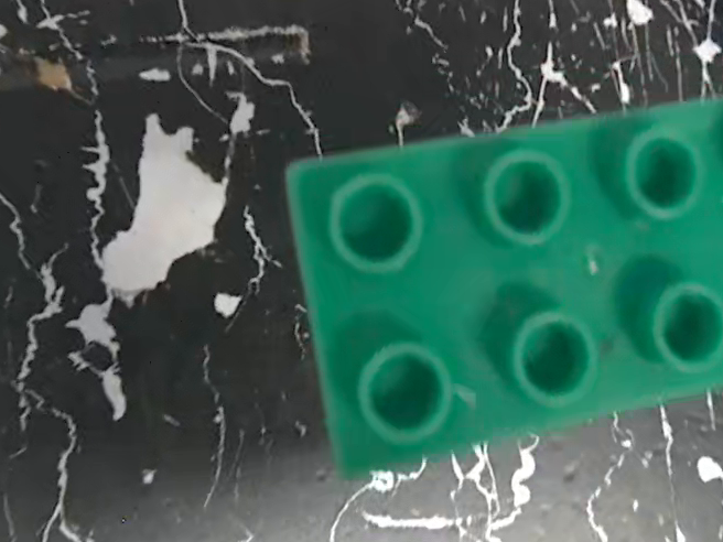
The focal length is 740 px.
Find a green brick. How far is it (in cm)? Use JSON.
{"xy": [567, 275], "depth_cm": 8.2}
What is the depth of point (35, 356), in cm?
17.5
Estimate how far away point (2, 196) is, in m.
0.17
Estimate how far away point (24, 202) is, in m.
0.17
